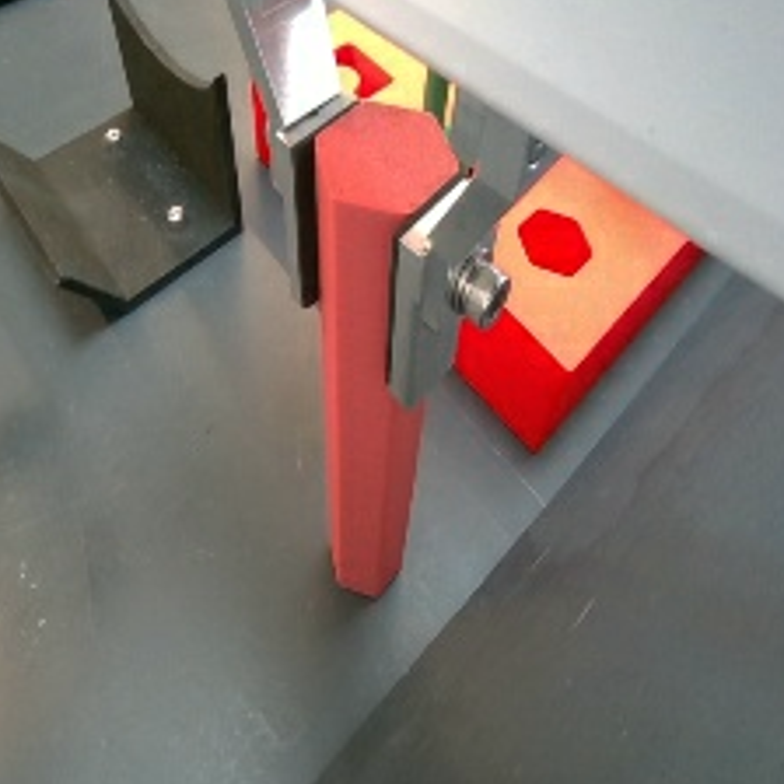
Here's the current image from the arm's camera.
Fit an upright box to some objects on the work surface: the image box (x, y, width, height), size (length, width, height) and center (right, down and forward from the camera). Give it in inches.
- red block with hole: [315, 102, 143, 496], [1.5, 1.2, 5.8], [-0.3, 0.4, 7.2] in

